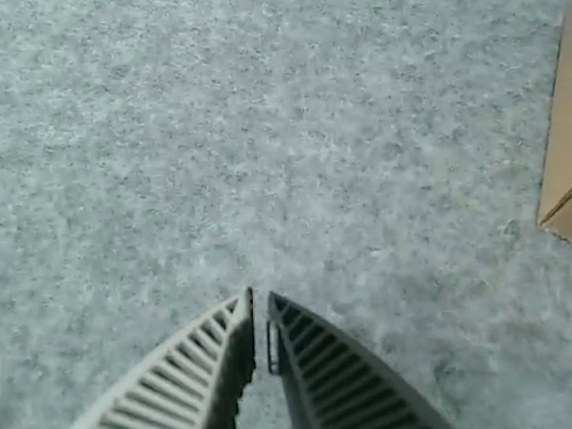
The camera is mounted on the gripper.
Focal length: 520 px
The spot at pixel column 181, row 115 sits 8.7 in from the camera.
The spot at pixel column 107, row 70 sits 9.1 in from the camera.
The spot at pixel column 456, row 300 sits 7.2 in from the camera.
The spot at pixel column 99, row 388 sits 6.3 in from the camera.
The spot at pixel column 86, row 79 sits 9.0 in from the camera.
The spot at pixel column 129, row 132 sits 8.4 in from the camera.
